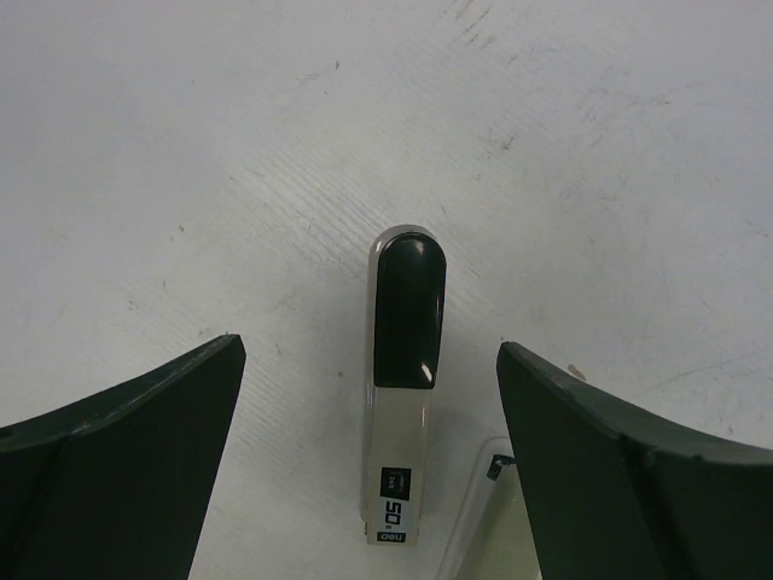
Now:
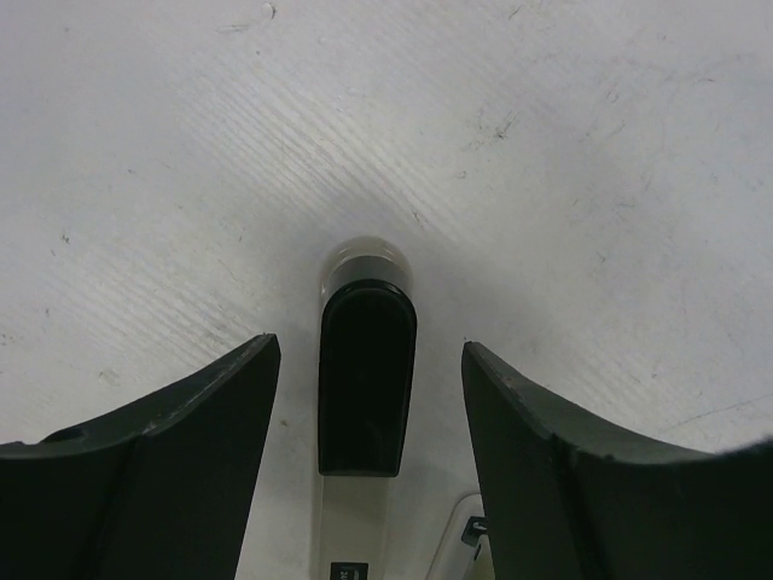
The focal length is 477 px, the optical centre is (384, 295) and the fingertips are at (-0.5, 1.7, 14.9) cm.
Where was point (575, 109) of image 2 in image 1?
[562, 126]
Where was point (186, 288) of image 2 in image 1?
[267, 266]
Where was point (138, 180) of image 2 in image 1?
[237, 184]
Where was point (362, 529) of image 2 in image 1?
[407, 436]
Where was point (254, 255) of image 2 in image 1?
[320, 239]
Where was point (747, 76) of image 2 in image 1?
[696, 99]
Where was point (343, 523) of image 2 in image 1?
[392, 431]
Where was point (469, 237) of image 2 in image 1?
[484, 225]
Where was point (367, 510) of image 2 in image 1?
[412, 419]
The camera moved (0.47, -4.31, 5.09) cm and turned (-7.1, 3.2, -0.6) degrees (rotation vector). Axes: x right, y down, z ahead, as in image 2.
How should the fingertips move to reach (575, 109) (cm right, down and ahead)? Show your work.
In image 1: (562, 126)
Lens distortion: small
Corrected for the turn = (562, 126) rotated by (7.1, -3.2, 0.6) degrees = (543, 62)
Disparity in y = 62 - 109 = -47 px
Pixels from centre = 62 - 295 = -233 px
Depth = (focal length * move down - pixels from centre * move ahead) / disparity = (477 * (-4.31) - (-233) * 5.09) / (-47) = (-2055.87 - (-1185.97)) / (-47) = -869.9 / (-47) = 18.5 cm
Right of the camera = (x - centre x) * depth / focal length = (575 - 384) * 18.5 / 477 = 7.4 cm
Down from the camera = (y - centre y) * depth / focal length = (109 - 295) * 18.5 / 477 = -7.2 cm
Offset = (right, down, depth) - fingertips = (7.4, -7.2, 18.5) - (-0.5, 1.7, 14.9) = (7.9, -8.9, 3.6) cm
Between the fingers? no
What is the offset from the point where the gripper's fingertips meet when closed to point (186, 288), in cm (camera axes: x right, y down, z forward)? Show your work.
In image 1: (267, 266)
Lens distortion: small
Corrected for the turn = (267, 266) rotated by (7.1, -3.2, 0.6) degrees = (237, 204)
Disparity in y = 204 - 288 = -84 px
Pixels from centre = 204 - 295 = -91 px
Depth = (focal length * move down - pixels from centre * move ahead) / disparity = (477 * (-4.31) - (-91) * 5.09) / (-84) = (-2055.87 - (-463.19)) / (-84) = -1592.68 / (-84) = 19.0 cm
Right of the camera = (x - centre x) * depth / focal length = (186 - 384) * 19.0 / 477 = -7.9 cm
Down from the camera = (y - centre y) * depth / focal length = (288 - 295) * 19.0 / 477 = -0.3 cm
Offset = (right, down, depth) - fingertips = (-7.9, -0.3, 19.0) - (-0.5, 1.7, 14.9) = (-7.4, -2.0, 4.1) cm
Between the fingers? no
